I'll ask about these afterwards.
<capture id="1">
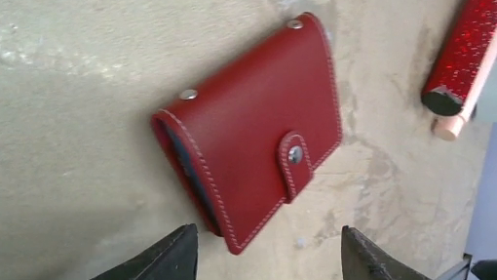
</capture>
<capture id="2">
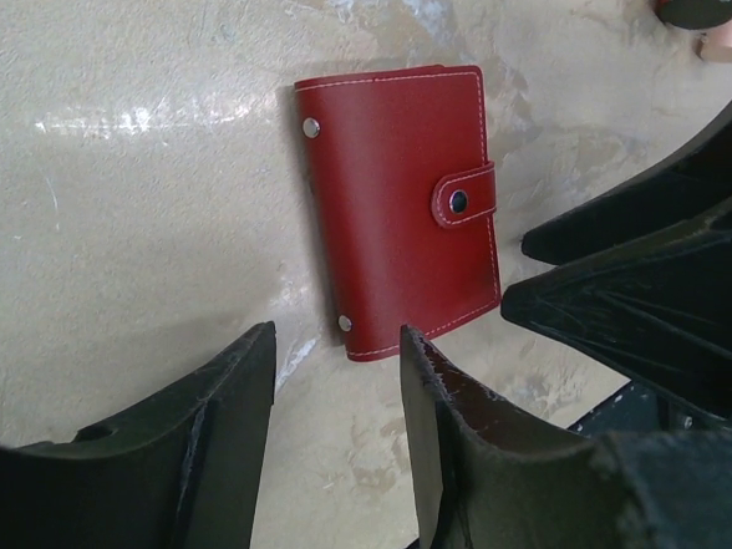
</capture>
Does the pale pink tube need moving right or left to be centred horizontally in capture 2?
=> left
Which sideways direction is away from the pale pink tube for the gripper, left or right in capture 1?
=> left
